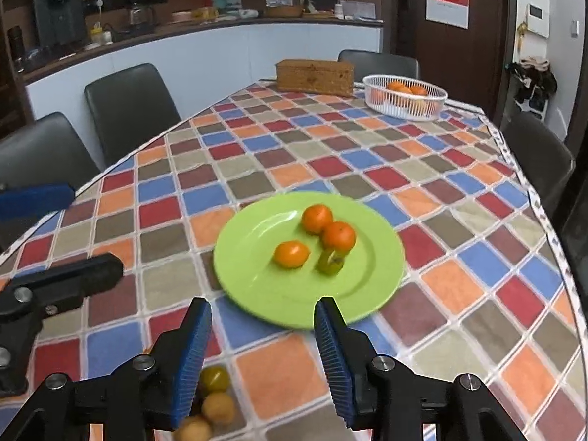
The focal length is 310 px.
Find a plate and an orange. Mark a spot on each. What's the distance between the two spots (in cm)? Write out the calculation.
Plate: at (281, 296), depth ≈ 30.9 cm
Orange: at (317, 215), depth ≈ 36.8 cm
Offset in the image plane ≈ 9.7 cm
Depth offset = 36.8 - 30.9 = 5.9 cm
Total distance = √(offset in the image plane² + depth offset²) = √(9.7² + 5.9²) = 11.4 cm
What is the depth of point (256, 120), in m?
0.741
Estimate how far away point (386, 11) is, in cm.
160.1
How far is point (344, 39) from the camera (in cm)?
162.5
